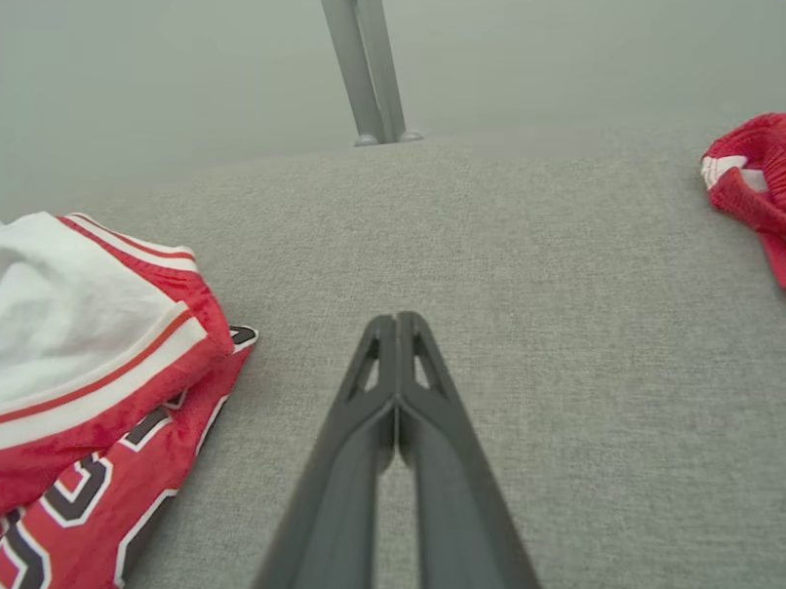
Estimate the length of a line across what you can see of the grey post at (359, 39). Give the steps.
Physical size ≈ 7.6 cm
Edges: (333, 46), (387, 33)
Size in pixels = sqrt((387 - 333)^2 + (46 - 33)^2) = 56 px
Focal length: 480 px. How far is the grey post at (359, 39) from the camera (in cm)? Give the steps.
Depth = focal length * physical size / size in pixels = 480 * 7.6 / 56 = 65.1 cm
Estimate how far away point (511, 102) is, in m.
0.638
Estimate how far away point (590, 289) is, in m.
0.232
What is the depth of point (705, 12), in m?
0.521
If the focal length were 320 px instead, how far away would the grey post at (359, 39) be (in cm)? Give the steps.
Depth = focal length * physical size / size in pixels = 320 * 7.6 / 56 = 43.4 cm
